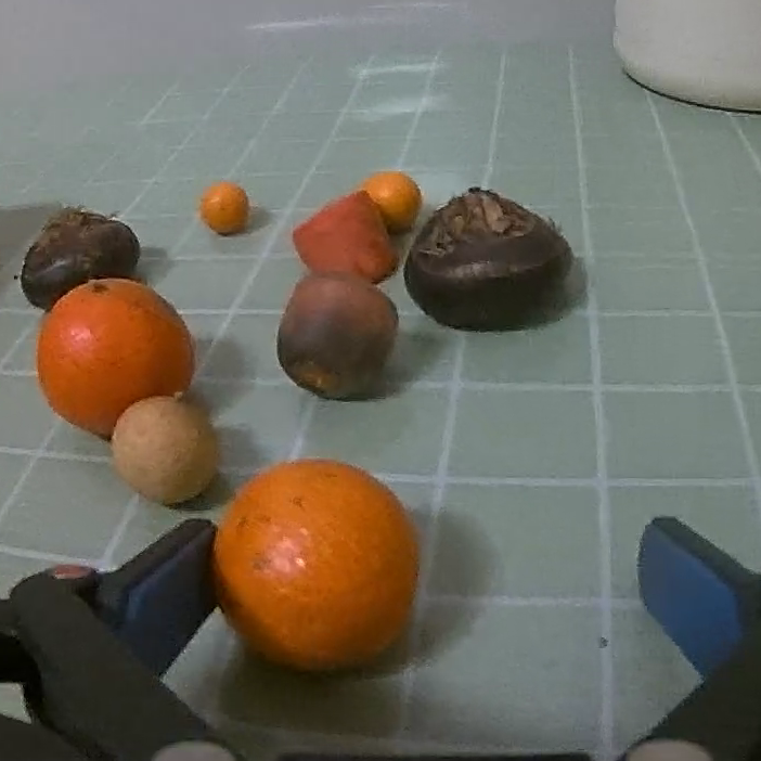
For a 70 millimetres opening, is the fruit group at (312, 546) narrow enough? yes
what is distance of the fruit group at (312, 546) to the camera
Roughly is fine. approximately 13 centimetres
